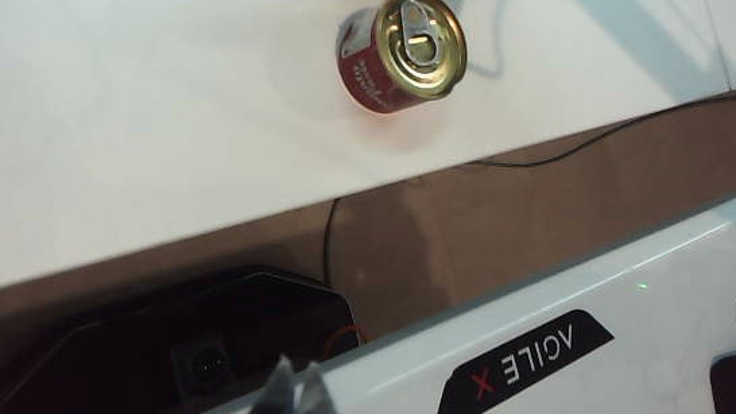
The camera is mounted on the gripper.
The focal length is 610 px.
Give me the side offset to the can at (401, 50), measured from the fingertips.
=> 2.8 centimetres to the right
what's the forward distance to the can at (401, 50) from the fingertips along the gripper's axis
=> About 20.6 centimetres
